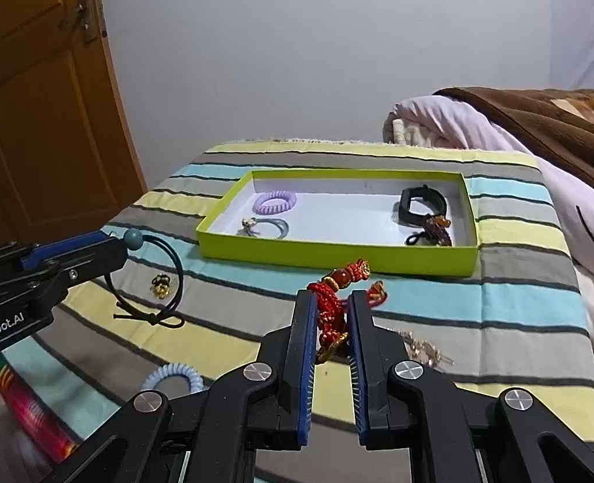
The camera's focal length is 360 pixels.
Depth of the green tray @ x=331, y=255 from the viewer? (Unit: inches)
12.8 in

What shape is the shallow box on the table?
Rectangular

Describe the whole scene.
Robot grippers are working over a table covered with a striped cloth, and one holds a red and gold braided item. Hair ties and bracelet-like items lie on the cloth and in a shallow open box. Behind the table are a plain wall, a wooden door and a heap of bedding.

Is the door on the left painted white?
No, it's brown.

